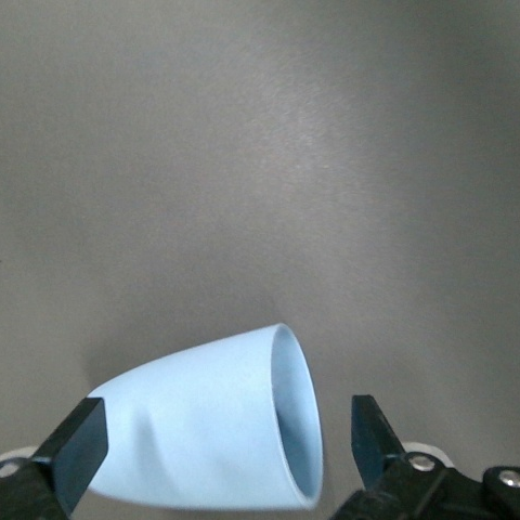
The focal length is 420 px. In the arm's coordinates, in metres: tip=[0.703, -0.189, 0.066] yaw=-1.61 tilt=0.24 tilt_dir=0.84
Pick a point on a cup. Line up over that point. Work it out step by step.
Cup: at (222, 428)
Spot straight below the gripper: (230, 423)
Gap right in the picture ≈ -0.002 m
Gap up in the picture ≈ 0.000 m
Picture right, in the arm's axes = (cos(yaw), sin(yaw)) = (cos(-1.61), sin(-1.61)) = (-0.039, -0.999)
Picture up, in the arm's axes = (-sin(yaw), cos(yaw)) = (0.999, -0.039)
Move = gap right · picture right + gap up · picture up = -0.002 · (-0.039, -0.999) + 0.000 · (0.999, -0.039) = (0.000, 0.002) m
Goal = tip + move = (0.703, -0.189) + (0.000, 0.002) = (0.703, -0.187) m
Distance to move = √(0.000² + 0.002²) = 0.002 m
Lined up before moving (within 0.02 m)? 0.002 < 0.02, so yes
